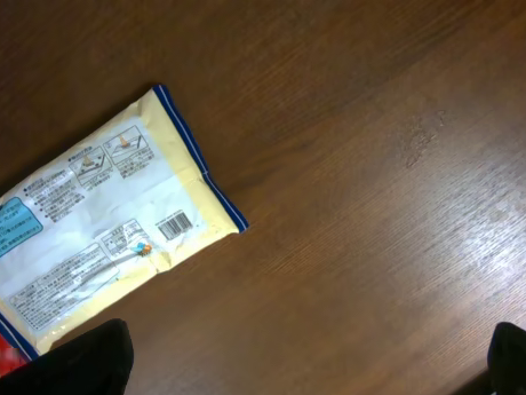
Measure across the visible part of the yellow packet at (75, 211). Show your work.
Actual size ≈ 12.2 cm
Endpoints: (47, 165), (125, 294)
Size in the image = √((125 − 47)² + (294 − 165)²) = 151 px
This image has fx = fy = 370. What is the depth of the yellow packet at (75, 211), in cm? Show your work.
Distance = focal length × actual size ÷ size in the image = 370 × 12.2 ÷ 151 = 29.9 cm
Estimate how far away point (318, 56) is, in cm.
31.8
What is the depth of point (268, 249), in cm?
35.0
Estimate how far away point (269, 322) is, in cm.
36.5
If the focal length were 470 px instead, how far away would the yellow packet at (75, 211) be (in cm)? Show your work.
Distance = focal length × actual size ÷ size in the image = 470 × 12.2 ÷ 151 = 38.0 cm
